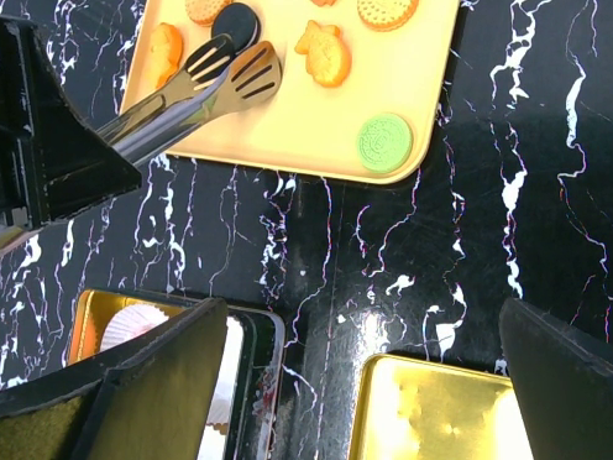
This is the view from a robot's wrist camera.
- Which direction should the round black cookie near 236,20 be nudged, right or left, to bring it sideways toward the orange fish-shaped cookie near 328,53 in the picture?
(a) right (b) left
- a
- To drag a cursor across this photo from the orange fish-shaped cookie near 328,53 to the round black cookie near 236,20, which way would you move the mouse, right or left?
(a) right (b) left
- b
